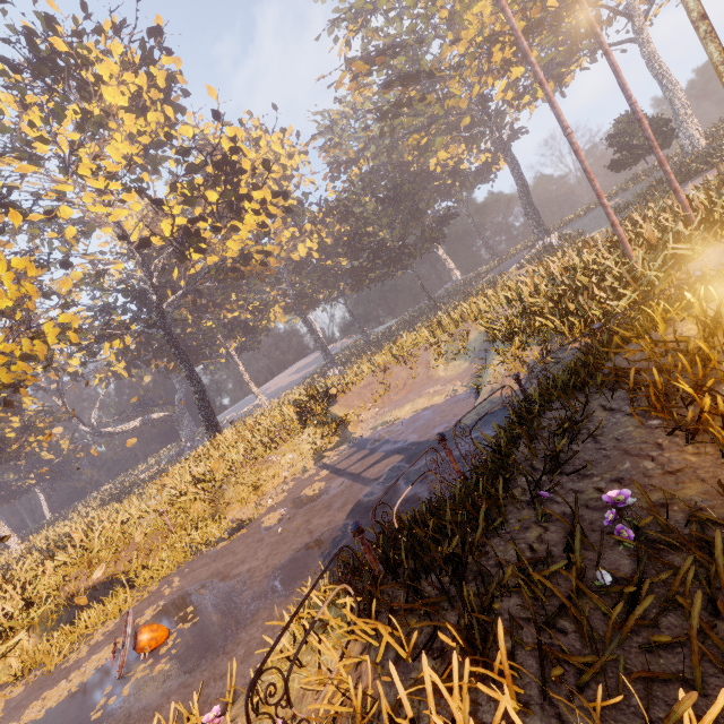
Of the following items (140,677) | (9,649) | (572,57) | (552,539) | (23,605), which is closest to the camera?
(552,539)

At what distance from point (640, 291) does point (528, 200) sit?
116 feet

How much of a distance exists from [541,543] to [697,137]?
39.0m

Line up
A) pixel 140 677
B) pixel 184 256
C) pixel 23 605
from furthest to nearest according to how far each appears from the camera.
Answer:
pixel 184 256
pixel 23 605
pixel 140 677

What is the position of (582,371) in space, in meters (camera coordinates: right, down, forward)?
(3.19, 0.14, 5.25)

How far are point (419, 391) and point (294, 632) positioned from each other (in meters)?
12.1

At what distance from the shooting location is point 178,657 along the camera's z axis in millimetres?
5980

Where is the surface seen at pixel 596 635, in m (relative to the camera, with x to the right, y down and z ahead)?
(1.36, 1.58, 2.09)

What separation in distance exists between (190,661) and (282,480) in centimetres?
875

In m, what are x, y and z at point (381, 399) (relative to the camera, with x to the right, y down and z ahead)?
(0.98, 1.88, 17.98)

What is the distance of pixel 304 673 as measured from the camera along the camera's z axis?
146 inches

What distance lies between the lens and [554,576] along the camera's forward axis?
2711 millimetres

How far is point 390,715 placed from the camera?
2049 mm

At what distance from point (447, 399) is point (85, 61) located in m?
28.1

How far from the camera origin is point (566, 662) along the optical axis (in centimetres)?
202

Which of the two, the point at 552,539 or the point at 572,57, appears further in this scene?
the point at 572,57

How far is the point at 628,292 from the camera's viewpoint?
8.62 meters

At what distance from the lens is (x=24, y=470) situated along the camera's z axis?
58.4 m

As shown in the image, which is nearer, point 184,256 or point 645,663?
point 645,663

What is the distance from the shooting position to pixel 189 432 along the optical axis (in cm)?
5656

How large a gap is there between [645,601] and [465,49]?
162 feet

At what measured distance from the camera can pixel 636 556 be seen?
2.31 meters

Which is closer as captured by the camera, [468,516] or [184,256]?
[468,516]
